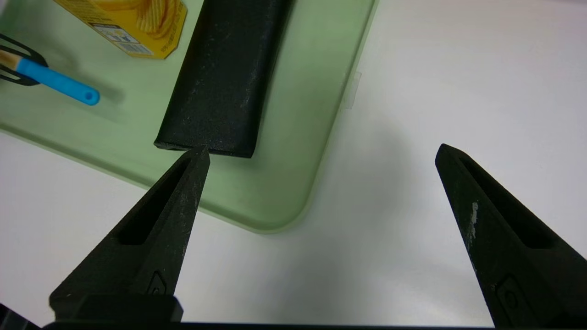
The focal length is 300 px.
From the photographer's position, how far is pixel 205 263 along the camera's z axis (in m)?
0.229

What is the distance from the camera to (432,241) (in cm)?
19.8

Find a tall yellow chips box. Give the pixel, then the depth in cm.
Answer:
[133,23], 22.6 cm

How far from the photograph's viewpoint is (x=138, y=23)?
0.228 m

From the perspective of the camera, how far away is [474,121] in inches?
8.14

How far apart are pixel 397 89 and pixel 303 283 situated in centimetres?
15.9

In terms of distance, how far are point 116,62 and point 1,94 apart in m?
0.136

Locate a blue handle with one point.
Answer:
(60, 83)

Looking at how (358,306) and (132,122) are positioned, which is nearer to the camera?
(358,306)

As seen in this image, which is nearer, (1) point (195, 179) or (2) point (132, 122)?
(1) point (195, 179)

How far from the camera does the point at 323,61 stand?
0.237 meters

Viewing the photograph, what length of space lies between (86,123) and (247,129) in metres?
0.177

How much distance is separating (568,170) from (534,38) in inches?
3.78

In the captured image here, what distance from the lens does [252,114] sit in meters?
0.211

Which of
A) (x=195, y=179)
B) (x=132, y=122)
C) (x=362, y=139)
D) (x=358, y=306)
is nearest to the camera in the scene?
(x=195, y=179)

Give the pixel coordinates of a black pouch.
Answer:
(229,78)

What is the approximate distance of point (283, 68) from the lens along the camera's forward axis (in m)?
0.243

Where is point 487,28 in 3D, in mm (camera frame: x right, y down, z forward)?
(141, -102, 217)

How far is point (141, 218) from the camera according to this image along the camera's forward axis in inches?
3.21

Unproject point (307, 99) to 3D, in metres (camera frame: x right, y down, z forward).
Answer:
(0.009, -0.053, 0.234)
